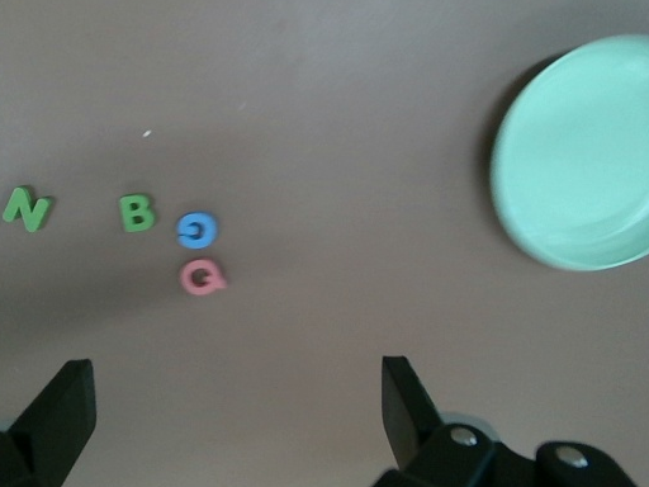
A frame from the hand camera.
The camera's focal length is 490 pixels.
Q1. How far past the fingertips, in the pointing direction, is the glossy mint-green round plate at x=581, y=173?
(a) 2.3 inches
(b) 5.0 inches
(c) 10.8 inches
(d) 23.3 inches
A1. (c) 10.8 inches

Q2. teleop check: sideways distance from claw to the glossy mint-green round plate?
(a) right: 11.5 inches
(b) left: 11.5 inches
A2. (a) right: 11.5 inches

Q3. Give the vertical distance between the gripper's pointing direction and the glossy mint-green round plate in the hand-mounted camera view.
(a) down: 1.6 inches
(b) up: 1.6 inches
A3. (b) up: 1.6 inches

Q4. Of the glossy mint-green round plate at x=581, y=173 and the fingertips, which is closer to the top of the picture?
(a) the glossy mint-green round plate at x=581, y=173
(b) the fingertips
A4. (a) the glossy mint-green round plate at x=581, y=173

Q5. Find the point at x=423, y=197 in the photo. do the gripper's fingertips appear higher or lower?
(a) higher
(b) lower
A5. (b) lower

